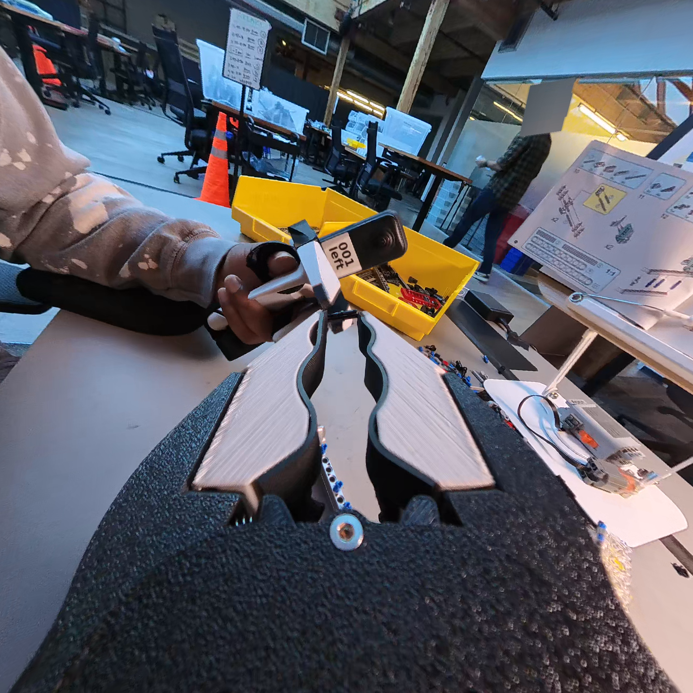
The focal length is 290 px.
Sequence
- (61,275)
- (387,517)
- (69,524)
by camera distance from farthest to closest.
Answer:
(61,275) > (387,517) > (69,524)

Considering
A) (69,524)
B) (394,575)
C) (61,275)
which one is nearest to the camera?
(394,575)

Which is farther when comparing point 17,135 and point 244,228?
point 244,228

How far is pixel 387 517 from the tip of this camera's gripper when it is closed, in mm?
170

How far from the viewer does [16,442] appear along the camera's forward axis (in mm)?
189

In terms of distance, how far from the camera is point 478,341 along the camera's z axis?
0.559 m

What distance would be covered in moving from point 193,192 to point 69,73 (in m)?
3.475

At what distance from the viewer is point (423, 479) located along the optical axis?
0.212 ft

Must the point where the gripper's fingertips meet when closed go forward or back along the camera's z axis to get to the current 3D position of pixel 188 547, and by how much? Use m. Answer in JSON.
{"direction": "back", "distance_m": 0.100}

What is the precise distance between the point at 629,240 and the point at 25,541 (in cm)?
53.2

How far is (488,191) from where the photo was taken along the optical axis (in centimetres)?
330.8

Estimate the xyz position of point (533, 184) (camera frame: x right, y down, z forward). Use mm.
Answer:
(2742, -2377, 4260)

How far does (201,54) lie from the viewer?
2.161 m

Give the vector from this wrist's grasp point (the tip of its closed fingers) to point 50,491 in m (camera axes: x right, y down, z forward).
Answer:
(-0.179, 0.102, 0.023)

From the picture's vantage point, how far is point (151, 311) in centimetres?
30.7

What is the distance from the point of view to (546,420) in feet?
1.315

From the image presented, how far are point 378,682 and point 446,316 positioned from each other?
61.3 cm

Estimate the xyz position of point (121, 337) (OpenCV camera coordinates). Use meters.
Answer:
(-0.221, -0.009, 0.286)

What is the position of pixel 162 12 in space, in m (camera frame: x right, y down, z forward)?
(-3.002, -5.470, 4.756)

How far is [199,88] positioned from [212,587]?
3694 mm

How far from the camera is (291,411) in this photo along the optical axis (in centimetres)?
8.2

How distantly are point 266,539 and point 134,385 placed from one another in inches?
10.24

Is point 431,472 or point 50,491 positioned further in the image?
point 50,491

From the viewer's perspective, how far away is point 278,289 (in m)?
0.197

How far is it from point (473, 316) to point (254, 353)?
0.516 meters

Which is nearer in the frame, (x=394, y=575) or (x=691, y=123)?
(x=394, y=575)

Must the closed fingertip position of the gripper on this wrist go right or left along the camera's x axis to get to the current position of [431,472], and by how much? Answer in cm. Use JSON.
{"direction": "right", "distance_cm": 1.9}
